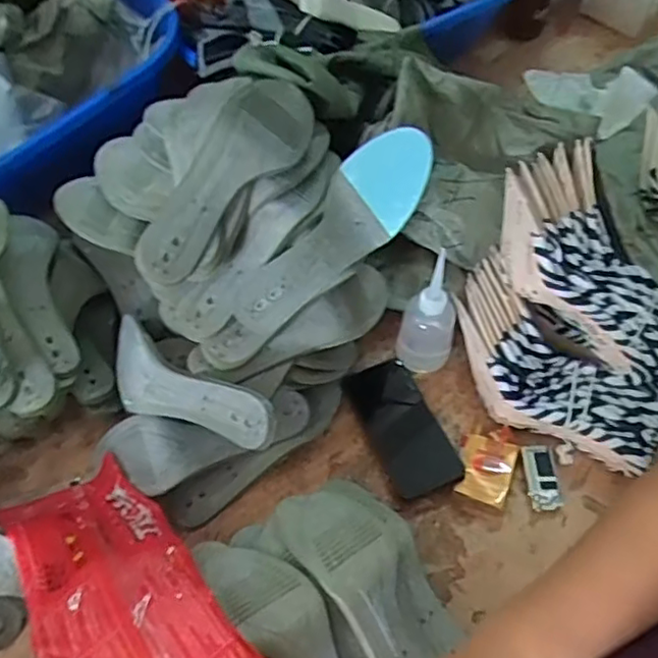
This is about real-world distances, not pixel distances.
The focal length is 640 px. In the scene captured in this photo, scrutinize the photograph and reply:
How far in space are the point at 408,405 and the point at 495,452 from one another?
0.258 metres

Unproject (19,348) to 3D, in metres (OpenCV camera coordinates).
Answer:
(-0.308, 0.020, 0.636)

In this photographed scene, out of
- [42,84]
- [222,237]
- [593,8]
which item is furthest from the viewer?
[593,8]

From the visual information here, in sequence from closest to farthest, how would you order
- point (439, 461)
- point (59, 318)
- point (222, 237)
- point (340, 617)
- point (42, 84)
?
point (340, 617) < point (222, 237) < point (59, 318) < point (42, 84) < point (439, 461)

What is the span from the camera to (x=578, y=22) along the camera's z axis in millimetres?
1167

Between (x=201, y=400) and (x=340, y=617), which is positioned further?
(x=201, y=400)

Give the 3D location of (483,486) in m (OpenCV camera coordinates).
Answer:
(0.164, 0.167, 0.680)

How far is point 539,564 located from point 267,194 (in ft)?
1.519

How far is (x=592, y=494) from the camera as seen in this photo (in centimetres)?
68.9

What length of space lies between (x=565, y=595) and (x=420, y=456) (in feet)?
2.052

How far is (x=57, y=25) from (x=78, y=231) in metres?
0.310

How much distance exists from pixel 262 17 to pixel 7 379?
532 mm

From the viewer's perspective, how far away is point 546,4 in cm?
112.4

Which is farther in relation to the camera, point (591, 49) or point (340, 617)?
point (591, 49)

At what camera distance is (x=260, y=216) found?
62.9 cm

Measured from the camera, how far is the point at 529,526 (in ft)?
2.201

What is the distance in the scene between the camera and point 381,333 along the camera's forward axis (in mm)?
806

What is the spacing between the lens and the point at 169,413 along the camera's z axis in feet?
2.084

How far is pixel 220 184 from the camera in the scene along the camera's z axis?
0.589 m

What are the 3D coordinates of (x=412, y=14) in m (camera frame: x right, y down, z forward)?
(0.121, -0.456, 0.928)

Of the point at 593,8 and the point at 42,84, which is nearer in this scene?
the point at 42,84

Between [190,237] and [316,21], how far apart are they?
0.405 m

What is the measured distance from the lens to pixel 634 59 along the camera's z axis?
3.585 feet
